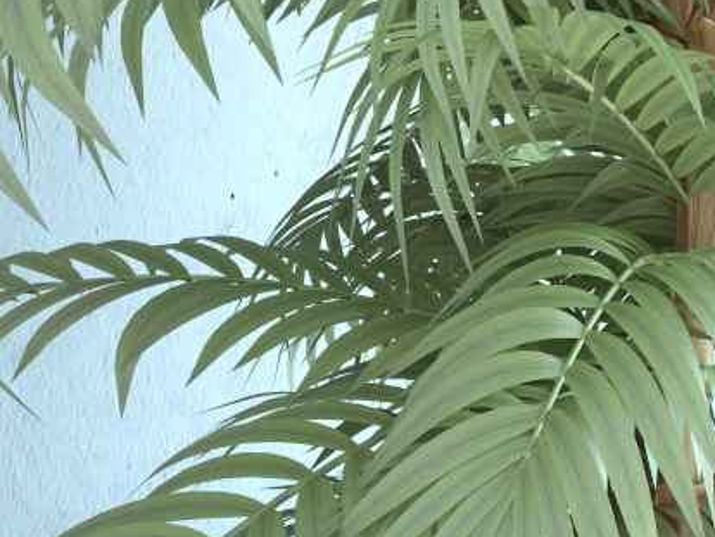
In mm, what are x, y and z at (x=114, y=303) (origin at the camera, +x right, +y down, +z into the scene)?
(-280, 38, 1848)

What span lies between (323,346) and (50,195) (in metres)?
0.40

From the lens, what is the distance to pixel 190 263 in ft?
6.17

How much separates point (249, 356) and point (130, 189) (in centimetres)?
113

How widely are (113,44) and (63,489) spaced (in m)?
0.52

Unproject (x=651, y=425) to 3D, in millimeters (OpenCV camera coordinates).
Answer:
(120, 65, 623)

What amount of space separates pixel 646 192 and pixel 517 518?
0.89ft

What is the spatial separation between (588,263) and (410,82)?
4.8 inches

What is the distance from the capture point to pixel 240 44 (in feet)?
6.13

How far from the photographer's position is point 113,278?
0.81m

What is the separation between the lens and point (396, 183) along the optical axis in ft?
2.33

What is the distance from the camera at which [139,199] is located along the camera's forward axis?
184 centimetres

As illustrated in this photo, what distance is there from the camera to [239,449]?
6.37ft

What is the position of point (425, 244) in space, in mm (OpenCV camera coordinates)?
(44, -16, 988)

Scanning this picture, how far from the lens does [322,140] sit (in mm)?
1932

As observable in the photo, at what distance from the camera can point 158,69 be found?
1.83 metres

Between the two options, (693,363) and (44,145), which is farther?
(44,145)

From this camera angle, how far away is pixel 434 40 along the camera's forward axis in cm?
60

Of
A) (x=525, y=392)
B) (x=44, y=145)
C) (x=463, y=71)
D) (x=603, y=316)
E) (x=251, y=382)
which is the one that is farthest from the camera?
(x=251, y=382)

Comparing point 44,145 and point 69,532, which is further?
point 44,145

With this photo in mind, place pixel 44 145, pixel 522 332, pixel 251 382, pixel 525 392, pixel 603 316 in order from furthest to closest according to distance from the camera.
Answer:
1. pixel 251 382
2. pixel 44 145
3. pixel 603 316
4. pixel 525 392
5. pixel 522 332

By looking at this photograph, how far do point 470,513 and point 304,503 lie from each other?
8 cm

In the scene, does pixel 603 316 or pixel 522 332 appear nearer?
pixel 522 332
